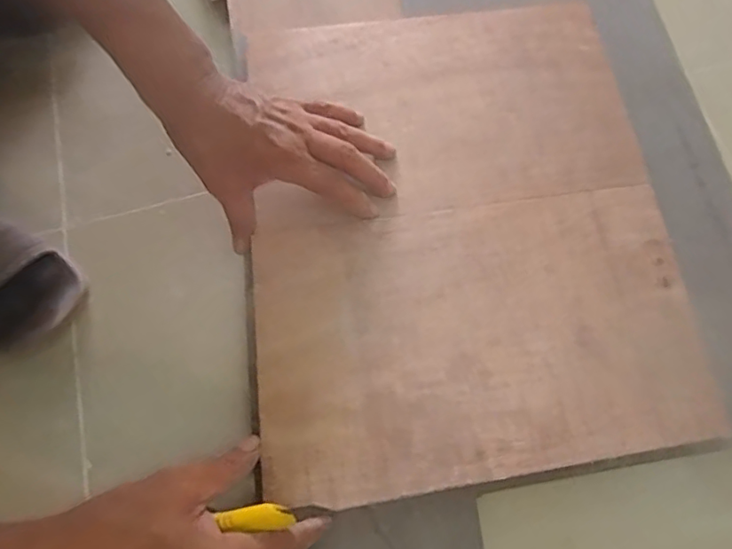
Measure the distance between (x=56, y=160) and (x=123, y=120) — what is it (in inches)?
2.59

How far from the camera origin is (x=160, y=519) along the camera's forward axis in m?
0.325

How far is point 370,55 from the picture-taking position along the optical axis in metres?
0.489

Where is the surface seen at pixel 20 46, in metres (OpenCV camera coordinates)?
(-0.319, -0.216, 0.548)

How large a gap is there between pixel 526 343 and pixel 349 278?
0.144 m

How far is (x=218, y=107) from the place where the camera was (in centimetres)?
38.6

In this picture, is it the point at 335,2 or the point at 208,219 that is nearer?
the point at 208,219

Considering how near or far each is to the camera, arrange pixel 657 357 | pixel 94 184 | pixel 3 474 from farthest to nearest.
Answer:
1. pixel 94 184
2. pixel 3 474
3. pixel 657 357

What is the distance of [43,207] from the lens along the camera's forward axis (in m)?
0.501

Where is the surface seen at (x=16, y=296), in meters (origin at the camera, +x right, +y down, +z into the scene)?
(-0.259, 0.015, 0.450)

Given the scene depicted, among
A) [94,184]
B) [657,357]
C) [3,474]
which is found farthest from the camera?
[94,184]

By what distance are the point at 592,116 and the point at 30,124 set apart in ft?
1.662

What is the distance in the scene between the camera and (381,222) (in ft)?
1.424

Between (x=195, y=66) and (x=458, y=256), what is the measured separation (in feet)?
0.760

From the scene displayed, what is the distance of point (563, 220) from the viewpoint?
41.9 cm

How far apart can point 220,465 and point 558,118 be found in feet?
1.243

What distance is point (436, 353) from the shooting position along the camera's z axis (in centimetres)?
39.7

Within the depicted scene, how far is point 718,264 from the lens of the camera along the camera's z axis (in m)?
0.419

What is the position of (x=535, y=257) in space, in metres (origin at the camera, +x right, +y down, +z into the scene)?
(0.136, -0.014, 0.413)

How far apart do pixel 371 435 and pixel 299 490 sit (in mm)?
58

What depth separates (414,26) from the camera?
1.624ft

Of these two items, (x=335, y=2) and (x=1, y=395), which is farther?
(x=335, y=2)

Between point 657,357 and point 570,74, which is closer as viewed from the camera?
point 657,357
